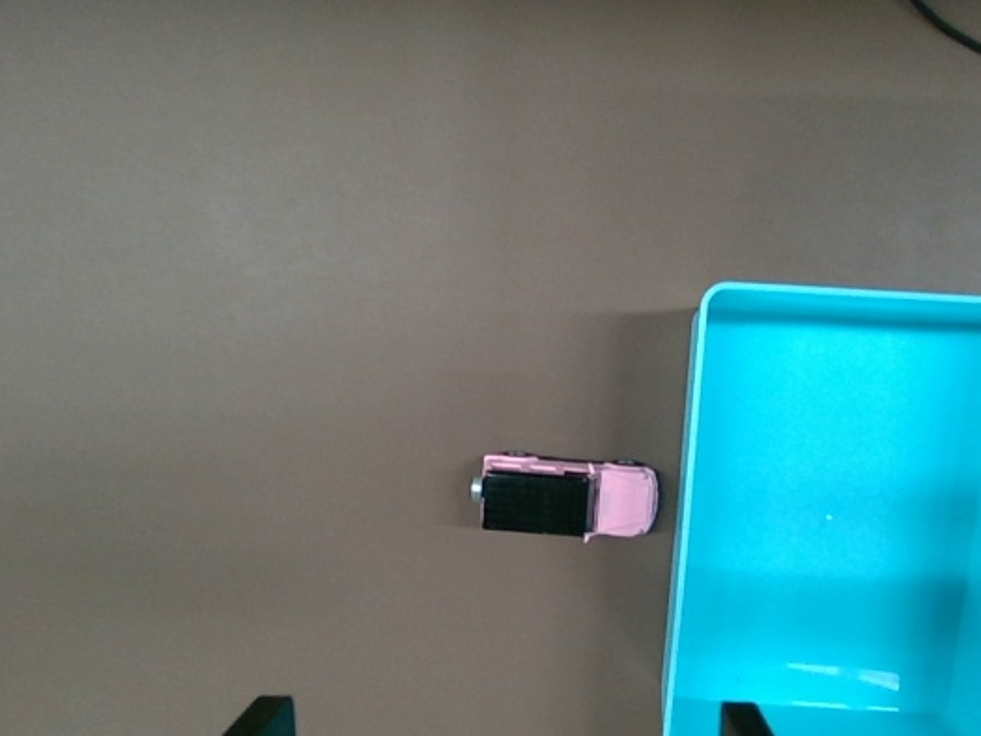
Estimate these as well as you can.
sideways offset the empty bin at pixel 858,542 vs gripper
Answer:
8.6 inches to the right.
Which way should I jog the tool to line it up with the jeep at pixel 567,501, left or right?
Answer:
Right.
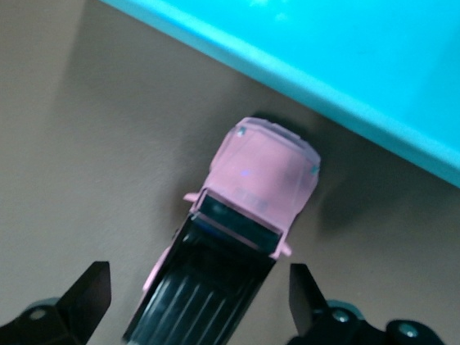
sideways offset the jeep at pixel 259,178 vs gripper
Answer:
1.0 inches to the right.
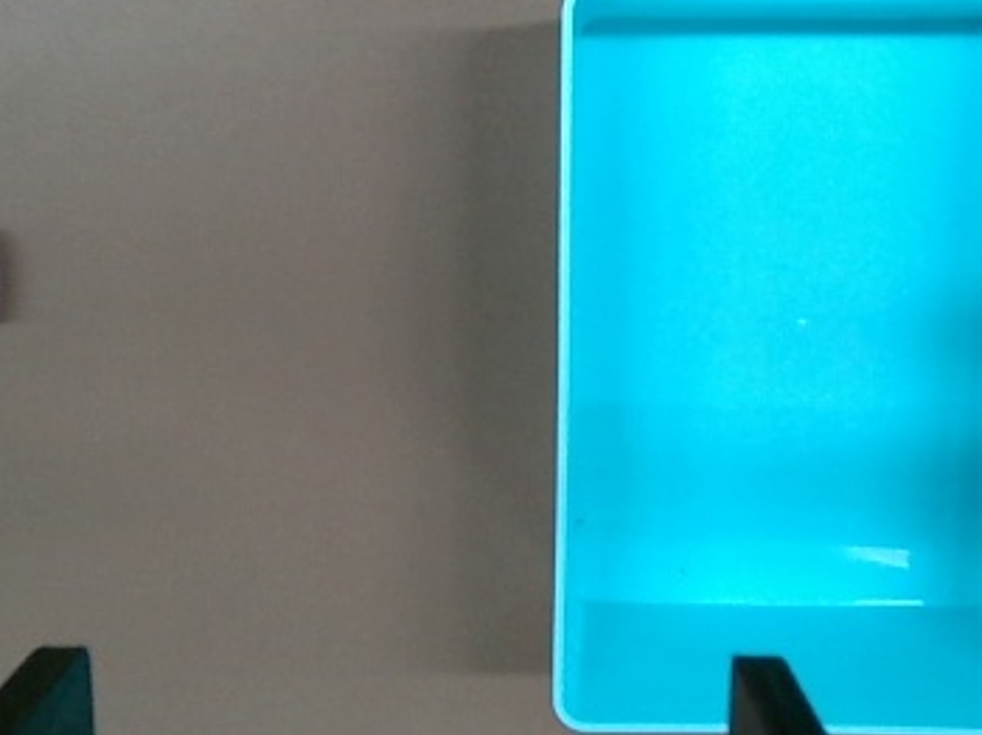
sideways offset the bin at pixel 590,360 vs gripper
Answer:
2.3 inches to the right.
